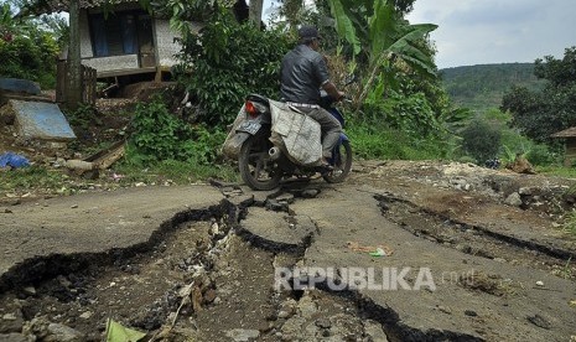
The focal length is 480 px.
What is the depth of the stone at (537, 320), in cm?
222.9
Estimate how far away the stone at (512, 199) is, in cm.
547.3
